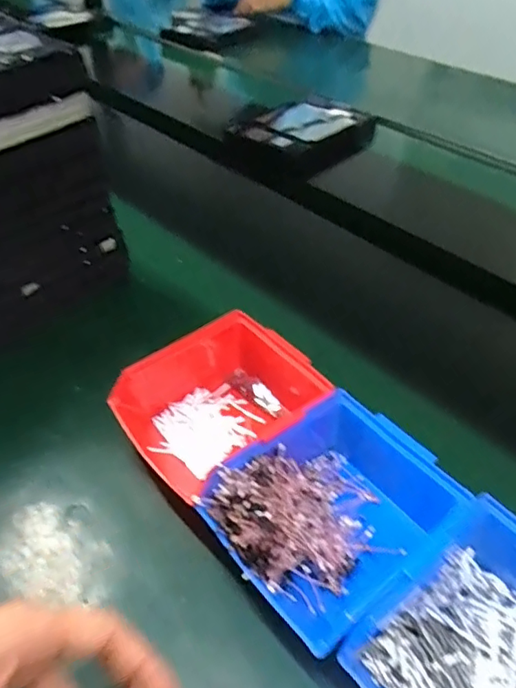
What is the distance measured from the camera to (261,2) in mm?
1270

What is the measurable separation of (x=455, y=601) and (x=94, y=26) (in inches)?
53.73

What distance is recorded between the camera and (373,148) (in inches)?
37.36

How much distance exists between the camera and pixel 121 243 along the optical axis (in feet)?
1.841

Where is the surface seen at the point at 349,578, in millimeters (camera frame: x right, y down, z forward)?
(60, 155, 363)

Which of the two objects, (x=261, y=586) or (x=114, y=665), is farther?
(x=261, y=586)

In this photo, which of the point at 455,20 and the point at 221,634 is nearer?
the point at 221,634

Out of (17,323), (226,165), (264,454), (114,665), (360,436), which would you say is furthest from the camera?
(226,165)

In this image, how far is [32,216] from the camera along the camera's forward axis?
48.2cm

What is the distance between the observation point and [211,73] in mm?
1367

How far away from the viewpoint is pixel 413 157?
98.3 cm

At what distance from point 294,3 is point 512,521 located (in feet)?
4.320

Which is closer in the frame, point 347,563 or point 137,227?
point 347,563

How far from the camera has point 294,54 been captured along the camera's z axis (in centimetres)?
132.9

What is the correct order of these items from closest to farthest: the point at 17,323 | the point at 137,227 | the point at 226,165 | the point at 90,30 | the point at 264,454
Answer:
the point at 264,454
the point at 17,323
the point at 137,227
the point at 226,165
the point at 90,30

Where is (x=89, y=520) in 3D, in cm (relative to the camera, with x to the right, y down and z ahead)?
(-12.4, 13.0, 40.5)

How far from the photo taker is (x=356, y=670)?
11.79 inches

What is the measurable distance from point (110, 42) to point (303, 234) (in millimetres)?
953

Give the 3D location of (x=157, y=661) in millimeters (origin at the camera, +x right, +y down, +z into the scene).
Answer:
(-52, 163, 281)

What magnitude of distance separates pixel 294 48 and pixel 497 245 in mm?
694

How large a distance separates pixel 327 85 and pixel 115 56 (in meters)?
0.579

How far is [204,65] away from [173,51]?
0.272 feet

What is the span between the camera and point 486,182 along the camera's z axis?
99.8 cm
